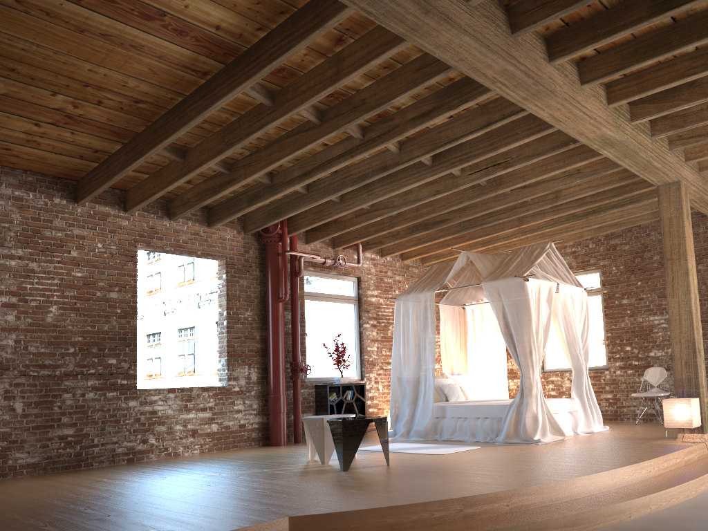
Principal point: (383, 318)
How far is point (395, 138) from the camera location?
6.19 meters

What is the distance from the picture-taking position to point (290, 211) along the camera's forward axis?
8.23m

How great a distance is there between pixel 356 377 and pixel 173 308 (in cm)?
2302

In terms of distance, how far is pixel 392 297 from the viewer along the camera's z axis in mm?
11196

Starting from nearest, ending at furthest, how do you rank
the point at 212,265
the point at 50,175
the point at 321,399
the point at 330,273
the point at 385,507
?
1. the point at 385,507
2. the point at 50,175
3. the point at 321,399
4. the point at 330,273
5. the point at 212,265

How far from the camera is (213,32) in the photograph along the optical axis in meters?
4.68

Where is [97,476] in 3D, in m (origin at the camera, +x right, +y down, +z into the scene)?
(-2.95, 1.63, 6.30)

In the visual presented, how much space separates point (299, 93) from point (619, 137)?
3.14 m

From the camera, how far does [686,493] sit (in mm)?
5349

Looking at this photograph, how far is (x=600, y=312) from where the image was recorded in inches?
426

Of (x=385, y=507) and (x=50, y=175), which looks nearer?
(x=385, y=507)

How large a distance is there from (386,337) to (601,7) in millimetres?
7037

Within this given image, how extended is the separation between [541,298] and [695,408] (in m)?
2.23

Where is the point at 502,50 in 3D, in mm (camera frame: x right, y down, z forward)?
(863, -1970, 4480)

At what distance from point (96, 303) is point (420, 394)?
176 inches

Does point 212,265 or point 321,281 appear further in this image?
point 212,265

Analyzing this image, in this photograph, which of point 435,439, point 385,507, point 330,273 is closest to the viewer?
point 385,507

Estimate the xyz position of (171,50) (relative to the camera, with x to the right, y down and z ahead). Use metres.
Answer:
(-1.70, -2.13, 4.85)

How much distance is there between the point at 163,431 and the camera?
25.4 feet

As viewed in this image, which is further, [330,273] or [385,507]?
[330,273]

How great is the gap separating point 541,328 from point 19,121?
6.26 m

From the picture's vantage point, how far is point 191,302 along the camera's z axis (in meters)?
29.7

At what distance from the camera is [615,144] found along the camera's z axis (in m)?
6.17
